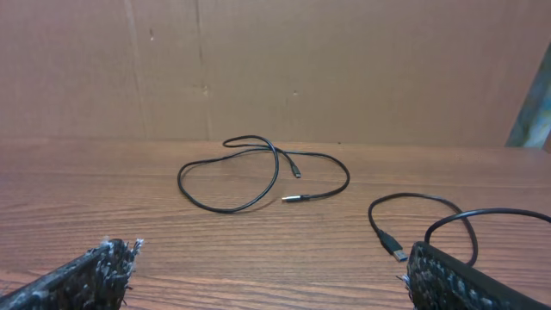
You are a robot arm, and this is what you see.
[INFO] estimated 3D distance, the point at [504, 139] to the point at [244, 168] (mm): 577
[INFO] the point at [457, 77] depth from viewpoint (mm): 566
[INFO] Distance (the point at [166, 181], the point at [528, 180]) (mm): 634
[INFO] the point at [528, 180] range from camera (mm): 487
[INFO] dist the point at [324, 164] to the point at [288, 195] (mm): 128
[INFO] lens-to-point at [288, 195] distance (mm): 447
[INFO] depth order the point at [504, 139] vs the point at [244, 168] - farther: point at [504, 139]
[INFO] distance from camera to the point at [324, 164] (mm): 541
